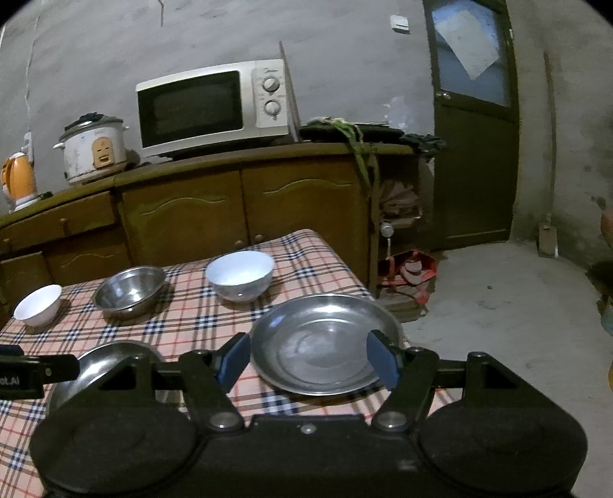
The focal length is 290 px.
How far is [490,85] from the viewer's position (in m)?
1.299

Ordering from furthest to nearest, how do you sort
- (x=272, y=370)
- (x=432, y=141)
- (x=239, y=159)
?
(x=432, y=141), (x=239, y=159), (x=272, y=370)

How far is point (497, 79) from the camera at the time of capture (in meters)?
1.289

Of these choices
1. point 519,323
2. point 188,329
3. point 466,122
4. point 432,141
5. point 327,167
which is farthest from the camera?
point 466,122

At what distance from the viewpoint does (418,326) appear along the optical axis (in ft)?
3.628

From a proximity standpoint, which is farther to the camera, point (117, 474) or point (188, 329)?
point (188, 329)

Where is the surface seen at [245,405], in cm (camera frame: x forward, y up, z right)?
(31.1, -16.5, -7.5)

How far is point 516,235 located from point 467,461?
7.874ft

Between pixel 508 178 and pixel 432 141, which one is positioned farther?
pixel 508 178

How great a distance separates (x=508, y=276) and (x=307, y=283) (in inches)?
56.27

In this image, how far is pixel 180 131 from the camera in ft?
2.377

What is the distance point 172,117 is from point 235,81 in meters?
0.217

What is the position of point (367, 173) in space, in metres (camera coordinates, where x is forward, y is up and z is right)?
(0.838, 0.294, 0.186)

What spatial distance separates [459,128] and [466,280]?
886 mm

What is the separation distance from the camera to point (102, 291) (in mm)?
491

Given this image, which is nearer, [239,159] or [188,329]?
[188,329]

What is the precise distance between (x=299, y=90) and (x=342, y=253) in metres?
0.774

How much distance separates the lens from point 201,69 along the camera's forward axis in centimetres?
64.8

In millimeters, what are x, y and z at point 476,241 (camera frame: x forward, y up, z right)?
(1733, 184, 1170)

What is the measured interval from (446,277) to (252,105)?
1.250 meters

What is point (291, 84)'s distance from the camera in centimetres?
107.2

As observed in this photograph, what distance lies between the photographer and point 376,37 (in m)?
1.023

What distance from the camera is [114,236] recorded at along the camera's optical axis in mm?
739
